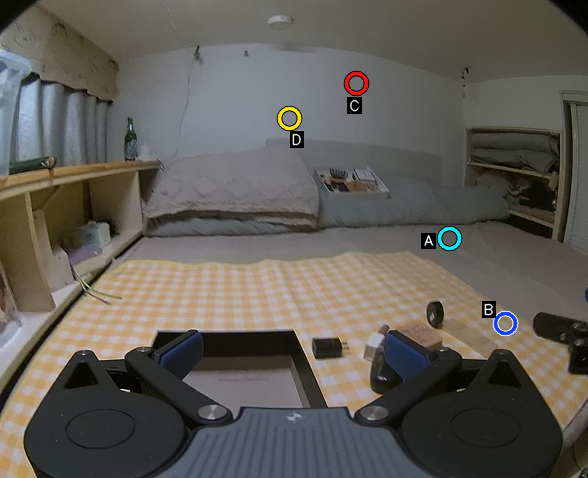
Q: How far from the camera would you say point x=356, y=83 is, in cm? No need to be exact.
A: 129 cm or so.
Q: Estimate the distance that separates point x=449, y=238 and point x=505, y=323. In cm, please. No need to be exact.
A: I get 69 cm.
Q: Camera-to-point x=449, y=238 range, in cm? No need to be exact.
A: About 108 cm.
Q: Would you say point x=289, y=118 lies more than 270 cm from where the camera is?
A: No
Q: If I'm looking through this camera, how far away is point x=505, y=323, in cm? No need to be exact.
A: Roughly 48 cm.
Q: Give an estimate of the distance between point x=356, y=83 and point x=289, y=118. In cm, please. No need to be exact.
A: They're about 46 cm apart.
